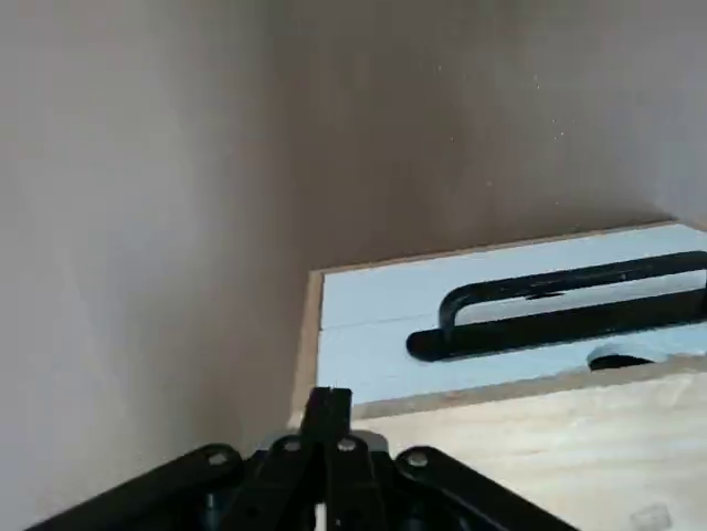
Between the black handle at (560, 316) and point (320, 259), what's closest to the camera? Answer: The black handle at (560, 316).
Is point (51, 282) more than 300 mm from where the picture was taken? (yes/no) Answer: Yes.
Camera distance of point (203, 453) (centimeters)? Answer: 10.3 cm.
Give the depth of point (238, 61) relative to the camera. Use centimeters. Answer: 32.9 cm.
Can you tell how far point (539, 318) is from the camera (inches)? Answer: 9.8 in.
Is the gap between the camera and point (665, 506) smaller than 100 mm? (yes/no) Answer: No.
